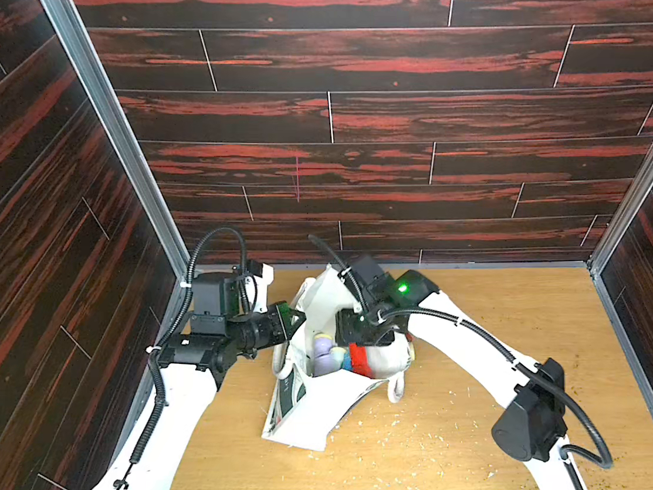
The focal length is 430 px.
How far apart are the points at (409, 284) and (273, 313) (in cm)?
22.3
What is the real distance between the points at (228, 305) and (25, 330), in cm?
36.0
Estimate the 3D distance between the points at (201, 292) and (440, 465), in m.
0.577
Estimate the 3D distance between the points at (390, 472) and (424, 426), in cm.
12.3
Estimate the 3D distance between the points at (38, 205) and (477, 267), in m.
0.999
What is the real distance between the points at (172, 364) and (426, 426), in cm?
57.1
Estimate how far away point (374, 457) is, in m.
0.885
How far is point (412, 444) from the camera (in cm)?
89.9
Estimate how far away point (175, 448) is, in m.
0.474
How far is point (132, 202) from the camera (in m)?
0.999
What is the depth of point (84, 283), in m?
0.834
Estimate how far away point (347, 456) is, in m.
0.884
